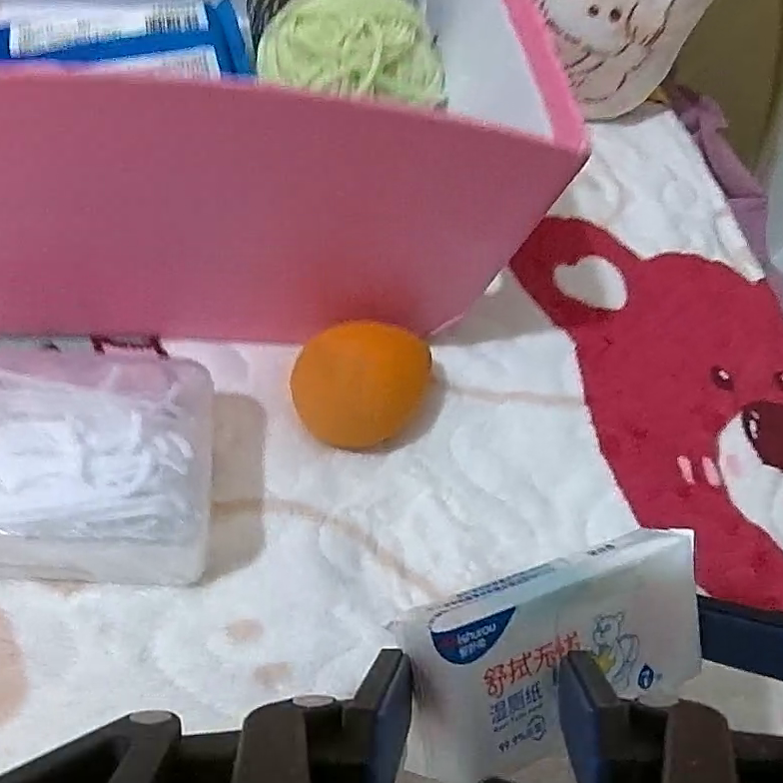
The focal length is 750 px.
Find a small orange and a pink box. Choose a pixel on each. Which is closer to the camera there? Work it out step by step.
Small orange: pixel (359, 381), depth: about 22.4 cm
Pink box: pixel (342, 218), depth: about 19.8 cm
Depths: 19.8 < 22.4
Closer: pink box
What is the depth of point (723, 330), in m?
0.36
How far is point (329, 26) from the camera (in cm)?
23.3
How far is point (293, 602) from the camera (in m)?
0.21
